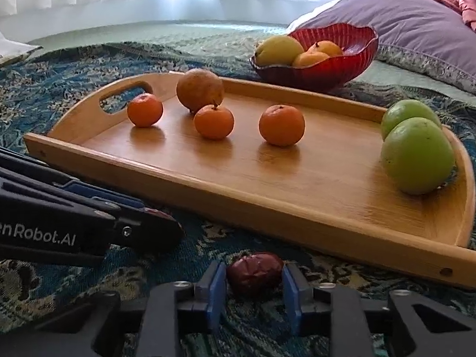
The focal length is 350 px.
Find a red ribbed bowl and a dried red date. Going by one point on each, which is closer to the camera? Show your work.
Red ribbed bowl: at (351, 60), depth ≈ 46.6 cm
Dried red date: at (254, 275), depth ≈ 14.8 cm
Compare the depths: 14.8 < 46.6
Closer to the camera: dried red date
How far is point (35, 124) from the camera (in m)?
0.351
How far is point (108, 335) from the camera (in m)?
0.071
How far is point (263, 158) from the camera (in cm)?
28.6
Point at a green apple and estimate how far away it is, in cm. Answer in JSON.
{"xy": [418, 156], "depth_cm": 22.5}
